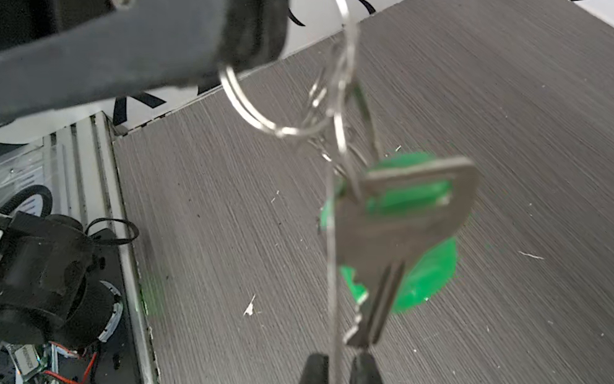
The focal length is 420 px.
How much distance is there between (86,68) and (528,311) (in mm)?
427

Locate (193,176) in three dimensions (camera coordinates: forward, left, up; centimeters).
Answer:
(55.9, 14.7, 2.2)

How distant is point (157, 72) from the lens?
58 mm

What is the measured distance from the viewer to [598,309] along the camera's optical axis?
38.2 centimetres

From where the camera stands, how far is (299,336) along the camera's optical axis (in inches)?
16.89

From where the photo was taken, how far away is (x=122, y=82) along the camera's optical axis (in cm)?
6.2

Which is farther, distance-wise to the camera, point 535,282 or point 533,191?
point 533,191

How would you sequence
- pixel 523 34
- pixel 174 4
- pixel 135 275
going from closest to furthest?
pixel 174 4
pixel 135 275
pixel 523 34

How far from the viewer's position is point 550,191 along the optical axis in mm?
448

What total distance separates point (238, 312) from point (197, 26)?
42.7 cm

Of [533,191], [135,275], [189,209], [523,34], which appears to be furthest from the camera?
[523,34]

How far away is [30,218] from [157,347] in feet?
0.553

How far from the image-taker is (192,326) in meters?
0.457

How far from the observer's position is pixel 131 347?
449mm

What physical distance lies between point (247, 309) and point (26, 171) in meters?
0.402

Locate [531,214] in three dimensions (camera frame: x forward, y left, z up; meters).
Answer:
(0.439, -0.244, -0.022)

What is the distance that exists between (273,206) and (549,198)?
31.5cm

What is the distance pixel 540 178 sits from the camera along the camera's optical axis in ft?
1.503

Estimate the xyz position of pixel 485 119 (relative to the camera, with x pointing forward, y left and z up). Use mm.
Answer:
(514, -230, 88)

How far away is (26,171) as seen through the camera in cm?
62.4

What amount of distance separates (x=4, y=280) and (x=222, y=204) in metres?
0.224

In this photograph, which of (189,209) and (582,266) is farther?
(189,209)

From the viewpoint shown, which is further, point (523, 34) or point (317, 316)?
point (523, 34)
